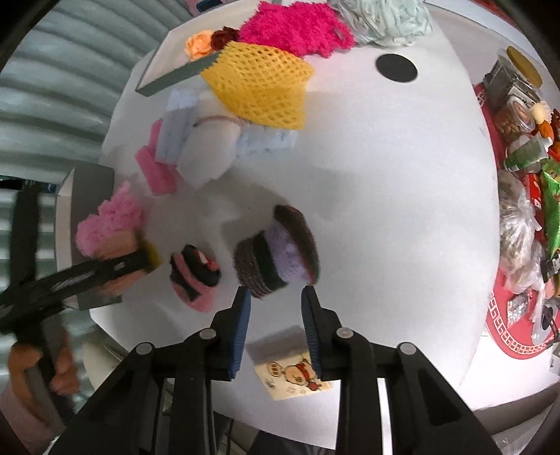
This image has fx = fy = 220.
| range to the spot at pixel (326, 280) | 0.20 m |
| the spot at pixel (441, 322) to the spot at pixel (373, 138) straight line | 0.19 m |
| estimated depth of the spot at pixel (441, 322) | 0.15 m |
